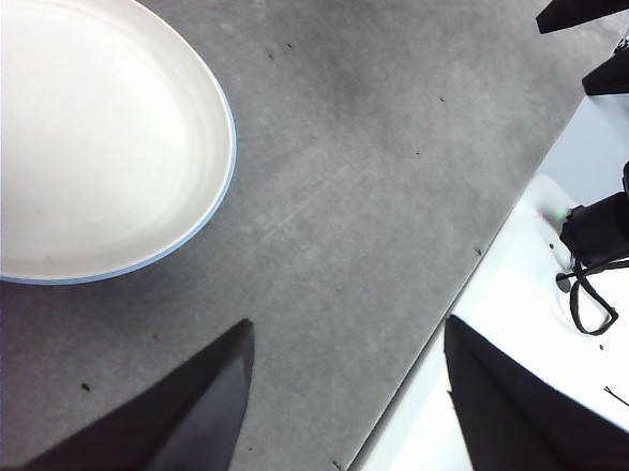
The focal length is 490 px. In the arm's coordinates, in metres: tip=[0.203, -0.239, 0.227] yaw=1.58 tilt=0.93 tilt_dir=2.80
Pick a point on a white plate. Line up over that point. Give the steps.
White plate: at (118, 136)
Going straight down, the gripper lands at: (205, 416)
Offset right in the picture ~ -0.081 m
Offset up in the picture ~ 0.160 m
Picture right, in the arm's axes = (cos(yaw), sin(yaw)) = (cos(1.58), sin(1.58)) = (-0.009, 1.000)
Picture up, in the arm's axes = (-sin(yaw), cos(yaw)) = (-1.000, -0.009)
Move = offset right * picture right + offset up * picture up = -0.081 * (-0.009, 1.000) + 0.160 * (-1.000, -0.009) = (-0.159, -0.082) m
Target = tip + move = (0.203, -0.239) + (-0.159, -0.082) = (0.044, -0.321) m
Length of the move = sqrt((-0.159)**2 + (-0.082)**2) = 0.179 m
Lined up before moving (within 0.02 m)? 0.179 >= 0.02, so no
